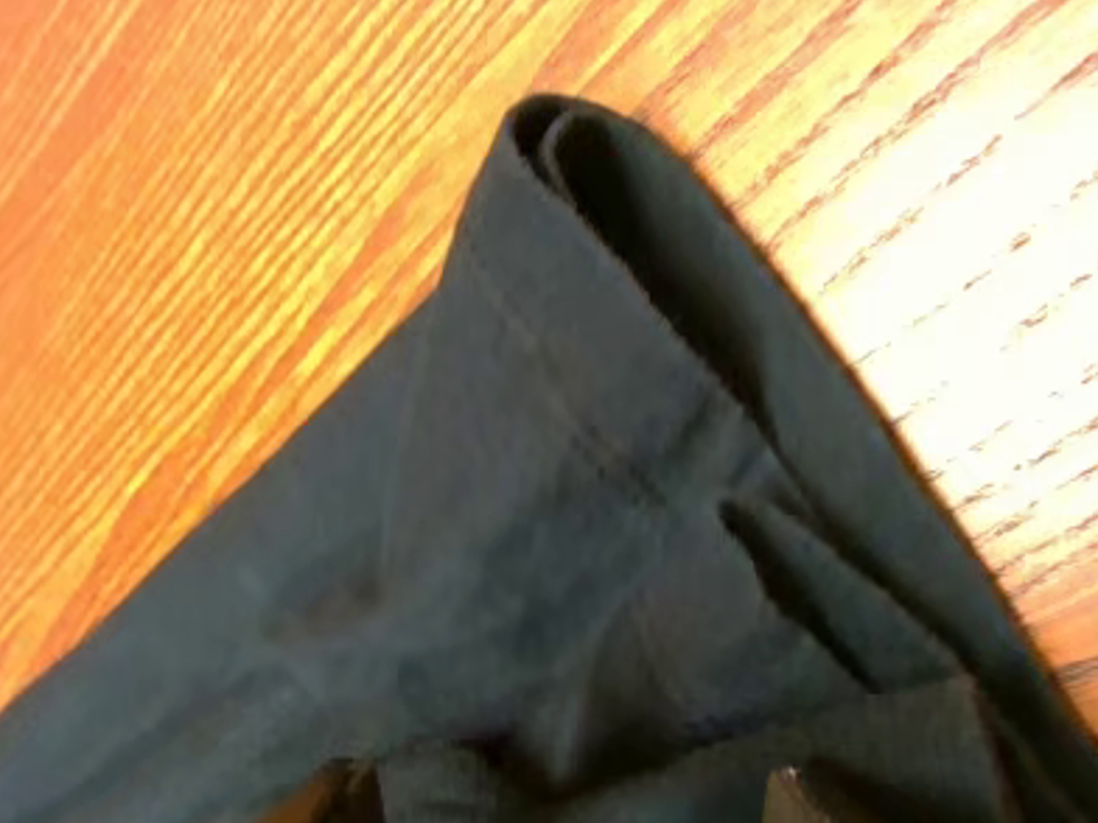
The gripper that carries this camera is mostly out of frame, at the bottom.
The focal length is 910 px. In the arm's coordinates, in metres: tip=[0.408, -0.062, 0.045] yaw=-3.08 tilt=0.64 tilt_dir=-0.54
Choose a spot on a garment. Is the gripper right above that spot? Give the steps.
Garment: pixel (592, 583)
Where the gripper would land: (722, 699)
Offset right in the image ≈ -0.023 m
Offset up in the image ≈ 0.014 m
Image right, in the arm's axes = (cos(yaw), sin(yaw)) = (cos(-3.08), sin(-3.08)) = (-0.998, -0.062)
Image up, in the arm's axes = (-sin(yaw), cos(yaw)) = (0.062, -0.998)
Move = offset right × image right + offset up × image up = -0.023 × (-0.998, -0.062) + 0.014 × (0.062, -0.998) = (0.024, -0.013) m
Target = tip + move = (0.408, -0.062) + (0.024, -0.013) = (0.432, -0.075) m
Length of the move = √(0.024² + (-0.013)²) = 0.027 m
Lined up (within 0.02 m)? 0.027 ≥ 0.02, so no
